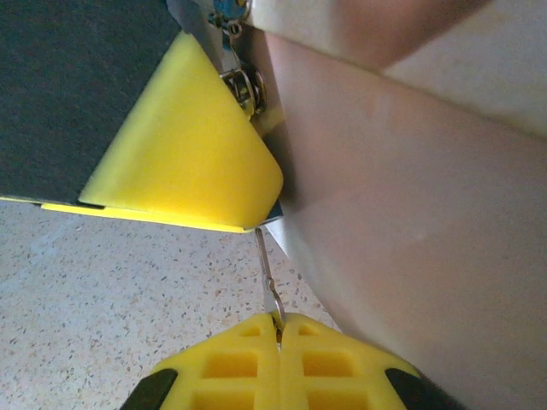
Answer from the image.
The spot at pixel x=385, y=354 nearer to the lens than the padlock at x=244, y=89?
Yes
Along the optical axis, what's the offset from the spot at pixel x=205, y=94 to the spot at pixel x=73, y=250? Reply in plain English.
The camera's distance to the spot at pixel x=73, y=250 is greater than its distance to the spot at pixel x=205, y=94 by 0.219 m.
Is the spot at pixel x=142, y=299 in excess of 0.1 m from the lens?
Yes
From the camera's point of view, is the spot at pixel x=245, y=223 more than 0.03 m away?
Yes
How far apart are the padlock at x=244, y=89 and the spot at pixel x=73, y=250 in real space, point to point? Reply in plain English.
Straight-line distance, the padlock at x=244, y=89 to the spot at pixel x=73, y=250: 0.262 m.
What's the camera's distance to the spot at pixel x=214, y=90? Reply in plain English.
Looking through the camera, the spot at pixel x=214, y=90 is about 0.064 m away.
